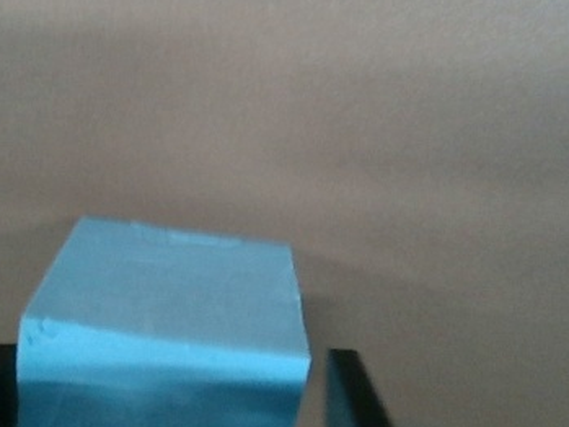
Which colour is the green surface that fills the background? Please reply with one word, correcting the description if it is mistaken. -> Brown
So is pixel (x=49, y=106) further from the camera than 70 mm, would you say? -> yep
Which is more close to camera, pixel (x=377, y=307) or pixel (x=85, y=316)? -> pixel (x=85, y=316)
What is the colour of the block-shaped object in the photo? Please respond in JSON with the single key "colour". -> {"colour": "light blue"}
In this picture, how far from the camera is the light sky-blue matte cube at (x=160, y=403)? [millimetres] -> 129 mm
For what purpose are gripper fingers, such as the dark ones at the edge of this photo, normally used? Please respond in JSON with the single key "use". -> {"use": "grasping and holding objects"}
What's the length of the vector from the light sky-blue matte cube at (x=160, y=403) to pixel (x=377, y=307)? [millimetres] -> 71 mm
